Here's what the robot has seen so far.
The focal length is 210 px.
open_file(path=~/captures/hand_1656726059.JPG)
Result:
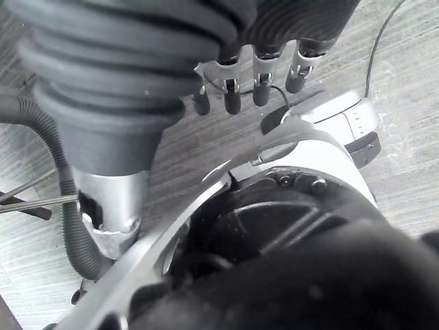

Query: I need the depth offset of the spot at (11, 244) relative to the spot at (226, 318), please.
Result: about 116.6 centimeters
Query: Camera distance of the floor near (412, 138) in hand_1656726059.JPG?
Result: about 54.9 centimeters
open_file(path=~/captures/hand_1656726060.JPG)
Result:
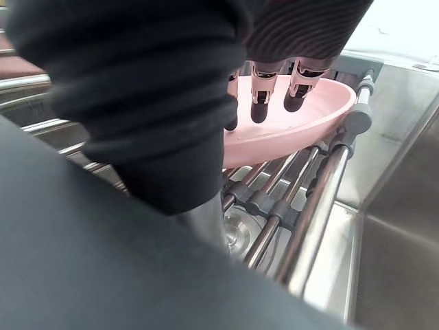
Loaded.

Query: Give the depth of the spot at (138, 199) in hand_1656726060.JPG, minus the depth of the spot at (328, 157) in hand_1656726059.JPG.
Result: -2.2 centimeters
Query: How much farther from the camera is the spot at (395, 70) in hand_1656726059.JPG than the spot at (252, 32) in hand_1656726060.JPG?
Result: 46.4 centimeters
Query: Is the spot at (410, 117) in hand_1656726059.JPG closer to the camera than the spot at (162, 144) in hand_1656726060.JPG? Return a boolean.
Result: false
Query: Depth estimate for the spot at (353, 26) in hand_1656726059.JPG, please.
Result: about 53.2 centimeters
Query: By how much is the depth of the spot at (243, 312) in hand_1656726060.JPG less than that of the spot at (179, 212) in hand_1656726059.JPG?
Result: 2.6 centimeters
